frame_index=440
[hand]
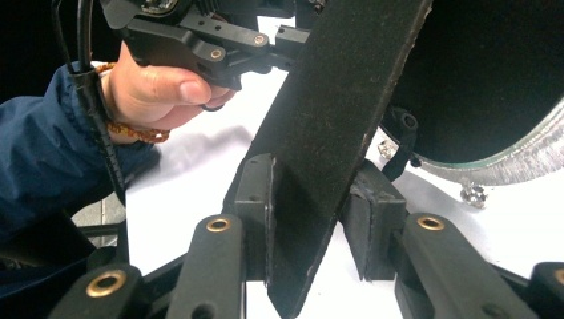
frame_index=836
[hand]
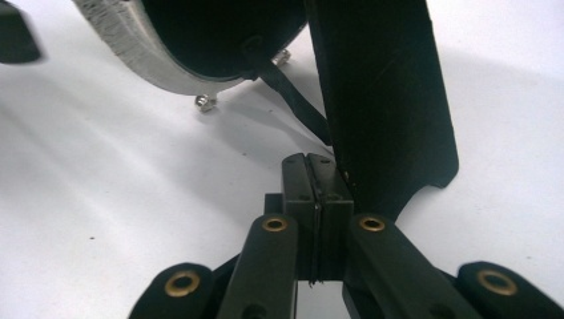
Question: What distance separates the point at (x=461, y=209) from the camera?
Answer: approximately 12.3 centimetres

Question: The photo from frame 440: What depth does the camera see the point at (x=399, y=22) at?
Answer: approximately 7.4 centimetres

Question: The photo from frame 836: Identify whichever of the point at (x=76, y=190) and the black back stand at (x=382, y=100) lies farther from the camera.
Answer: the point at (x=76, y=190)

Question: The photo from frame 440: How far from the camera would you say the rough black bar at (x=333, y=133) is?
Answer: approximately 8.4 centimetres

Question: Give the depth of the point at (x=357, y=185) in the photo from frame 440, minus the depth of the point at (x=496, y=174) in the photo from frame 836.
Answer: -5.3 centimetres

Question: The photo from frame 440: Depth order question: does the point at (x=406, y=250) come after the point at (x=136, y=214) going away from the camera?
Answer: no

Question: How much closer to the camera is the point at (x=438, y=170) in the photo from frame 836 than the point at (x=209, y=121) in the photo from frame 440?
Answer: 18.7 centimetres

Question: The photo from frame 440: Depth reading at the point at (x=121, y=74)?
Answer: approximately 19.4 centimetres

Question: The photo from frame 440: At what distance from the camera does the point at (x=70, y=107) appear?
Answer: approximately 23.7 centimetres

